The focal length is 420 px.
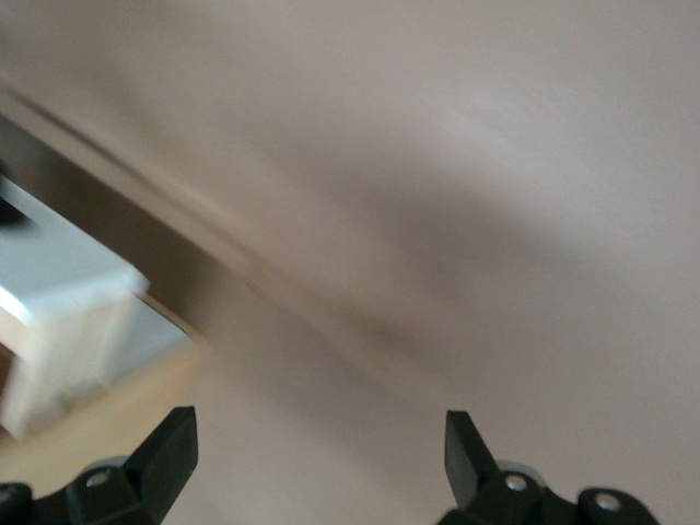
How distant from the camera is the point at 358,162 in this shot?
338mm

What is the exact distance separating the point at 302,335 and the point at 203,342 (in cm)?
10.3

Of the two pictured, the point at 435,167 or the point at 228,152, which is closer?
the point at 435,167

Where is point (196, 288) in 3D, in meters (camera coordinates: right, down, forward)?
(-0.152, 0.023, 0.410)

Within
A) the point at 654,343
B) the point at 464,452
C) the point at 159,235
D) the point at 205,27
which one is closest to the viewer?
the point at 464,452

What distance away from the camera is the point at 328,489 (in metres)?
0.418

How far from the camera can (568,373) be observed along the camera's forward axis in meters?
0.327

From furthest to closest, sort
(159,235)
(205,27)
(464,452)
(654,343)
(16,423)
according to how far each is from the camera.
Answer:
(159,235) → (205,27) → (654,343) → (16,423) → (464,452)

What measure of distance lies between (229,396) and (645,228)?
39.0cm

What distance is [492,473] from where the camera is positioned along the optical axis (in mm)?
113

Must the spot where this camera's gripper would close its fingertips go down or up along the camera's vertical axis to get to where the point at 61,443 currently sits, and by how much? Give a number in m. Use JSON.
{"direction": "down", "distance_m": 0.062}

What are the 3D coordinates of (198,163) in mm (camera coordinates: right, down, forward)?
(-139, -91, 379)

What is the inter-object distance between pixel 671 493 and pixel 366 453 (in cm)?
24.3

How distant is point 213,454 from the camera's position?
1.479 ft

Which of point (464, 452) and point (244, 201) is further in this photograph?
point (244, 201)

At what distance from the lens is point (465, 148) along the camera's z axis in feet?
1.026

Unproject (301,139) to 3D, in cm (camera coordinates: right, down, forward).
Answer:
(-4.2, -10.2, 34.7)

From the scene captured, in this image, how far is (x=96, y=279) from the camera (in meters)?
0.299

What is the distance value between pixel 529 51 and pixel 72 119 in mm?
413

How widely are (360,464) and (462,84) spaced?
34.2cm

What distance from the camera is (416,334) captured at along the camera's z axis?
35.6cm

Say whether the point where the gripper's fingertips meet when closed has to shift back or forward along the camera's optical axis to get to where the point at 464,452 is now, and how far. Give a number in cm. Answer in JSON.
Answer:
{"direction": "back", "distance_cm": 4.3}

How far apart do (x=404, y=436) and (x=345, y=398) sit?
6.3 centimetres

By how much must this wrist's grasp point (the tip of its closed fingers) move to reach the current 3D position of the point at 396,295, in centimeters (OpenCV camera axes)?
(4.7, -3.3, 18.9)

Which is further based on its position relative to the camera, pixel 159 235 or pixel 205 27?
pixel 159 235

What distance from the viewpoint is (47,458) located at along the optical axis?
280 mm

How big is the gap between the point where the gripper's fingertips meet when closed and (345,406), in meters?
0.239
